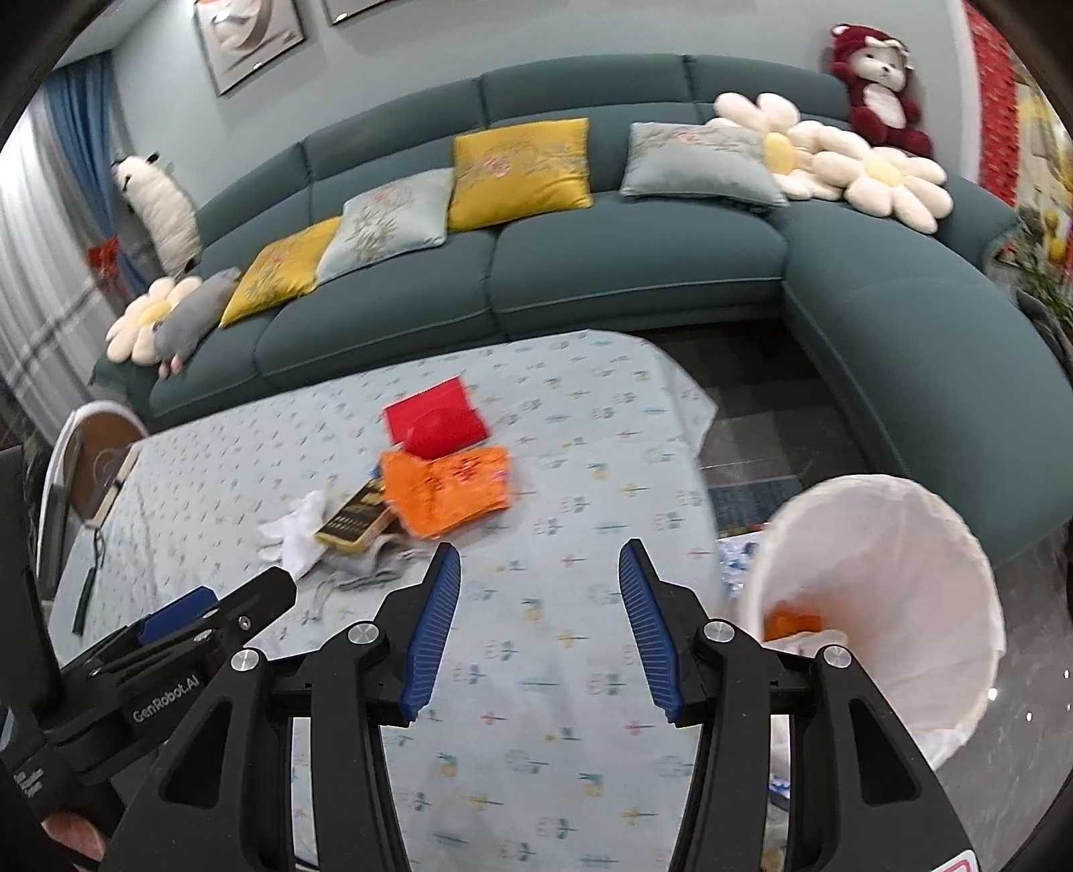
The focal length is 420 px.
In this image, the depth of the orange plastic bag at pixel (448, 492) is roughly 0.345 meters.
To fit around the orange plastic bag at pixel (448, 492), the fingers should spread 0.102 meters.
